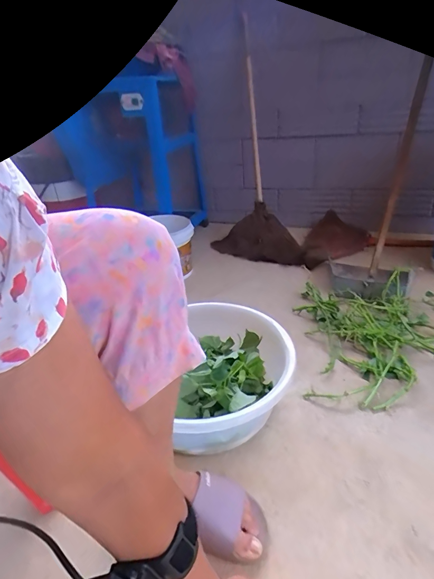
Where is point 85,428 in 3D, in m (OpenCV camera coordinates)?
(-0.087, 0.092, 0.242)

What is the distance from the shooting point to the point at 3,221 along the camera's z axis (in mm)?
178

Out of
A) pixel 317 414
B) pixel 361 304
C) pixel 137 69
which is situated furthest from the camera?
pixel 137 69

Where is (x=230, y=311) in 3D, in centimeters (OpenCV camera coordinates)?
(3.1, 4.9, 80.8)

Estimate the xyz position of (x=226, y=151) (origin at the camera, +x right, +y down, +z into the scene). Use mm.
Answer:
(39, -581, 1526)

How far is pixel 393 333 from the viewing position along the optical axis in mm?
836

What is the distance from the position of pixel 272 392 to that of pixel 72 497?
0.381 m

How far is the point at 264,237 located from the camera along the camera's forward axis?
1301mm

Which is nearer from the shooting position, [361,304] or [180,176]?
[361,304]

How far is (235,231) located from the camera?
4.619ft

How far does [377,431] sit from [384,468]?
7.5 cm

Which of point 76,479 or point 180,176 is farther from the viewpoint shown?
point 180,176

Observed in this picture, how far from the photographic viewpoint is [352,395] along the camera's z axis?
70.7 cm

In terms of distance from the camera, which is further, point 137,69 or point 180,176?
point 180,176

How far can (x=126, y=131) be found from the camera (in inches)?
50.04

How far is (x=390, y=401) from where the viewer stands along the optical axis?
0.678 m

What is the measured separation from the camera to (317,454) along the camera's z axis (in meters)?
0.617

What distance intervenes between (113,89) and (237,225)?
0.624 metres

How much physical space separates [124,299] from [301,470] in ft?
1.522

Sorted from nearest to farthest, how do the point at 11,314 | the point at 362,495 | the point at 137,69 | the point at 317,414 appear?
the point at 11,314 → the point at 362,495 → the point at 317,414 → the point at 137,69

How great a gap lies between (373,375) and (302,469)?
266 mm

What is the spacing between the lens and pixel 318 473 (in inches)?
23.17

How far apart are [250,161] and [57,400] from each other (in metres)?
1.365
